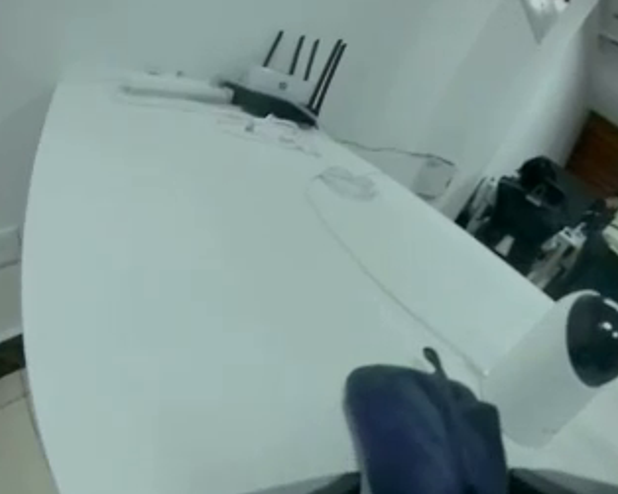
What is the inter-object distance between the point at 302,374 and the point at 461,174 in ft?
5.59

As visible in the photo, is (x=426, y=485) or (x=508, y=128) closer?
(x=426, y=485)

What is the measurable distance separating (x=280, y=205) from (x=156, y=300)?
0.19 m

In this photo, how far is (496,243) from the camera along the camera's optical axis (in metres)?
1.77

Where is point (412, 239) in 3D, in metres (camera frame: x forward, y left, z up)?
(0.394, -0.137, 0.015)

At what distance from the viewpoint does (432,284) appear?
299 mm

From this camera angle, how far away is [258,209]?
31.8cm

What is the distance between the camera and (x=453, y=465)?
92mm

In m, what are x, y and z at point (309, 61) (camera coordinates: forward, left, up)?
(0.824, 0.026, 0.508)

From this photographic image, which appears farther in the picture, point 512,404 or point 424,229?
point 424,229

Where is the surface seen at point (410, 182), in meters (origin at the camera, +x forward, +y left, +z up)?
(1.300, -0.431, 0.305)

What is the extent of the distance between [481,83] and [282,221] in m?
1.31

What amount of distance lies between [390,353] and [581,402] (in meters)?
0.14

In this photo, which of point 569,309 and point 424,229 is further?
point 424,229

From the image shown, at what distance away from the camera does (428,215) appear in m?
0.52

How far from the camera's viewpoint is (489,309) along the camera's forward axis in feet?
0.96

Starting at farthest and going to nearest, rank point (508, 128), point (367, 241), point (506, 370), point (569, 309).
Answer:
point (508, 128)
point (367, 241)
point (506, 370)
point (569, 309)

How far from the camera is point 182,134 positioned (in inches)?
17.78

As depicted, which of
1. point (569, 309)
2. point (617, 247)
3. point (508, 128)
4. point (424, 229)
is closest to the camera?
point (569, 309)

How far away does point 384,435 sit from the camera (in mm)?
108

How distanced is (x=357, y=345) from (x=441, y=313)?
114mm

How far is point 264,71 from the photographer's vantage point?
0.70 meters

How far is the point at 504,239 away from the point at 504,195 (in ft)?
1.06
